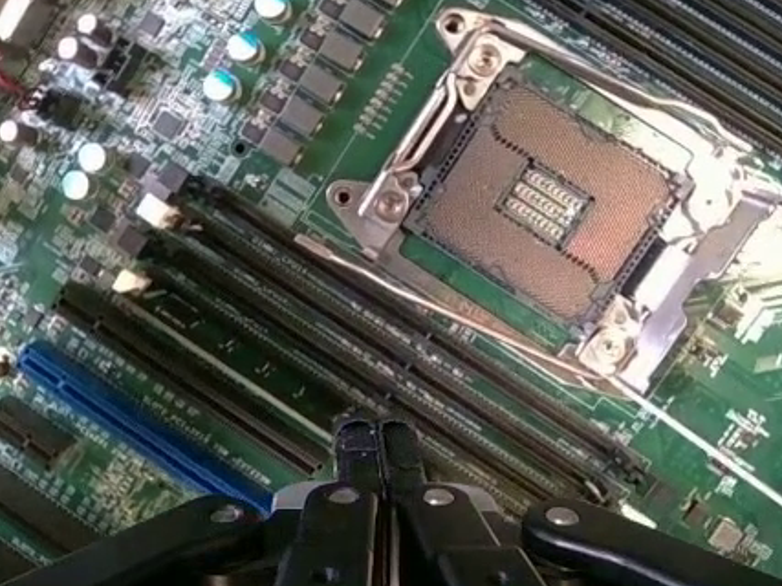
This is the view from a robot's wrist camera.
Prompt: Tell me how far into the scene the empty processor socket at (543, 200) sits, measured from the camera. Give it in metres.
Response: 0.199 metres

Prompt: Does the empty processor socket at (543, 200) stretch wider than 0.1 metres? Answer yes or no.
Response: no

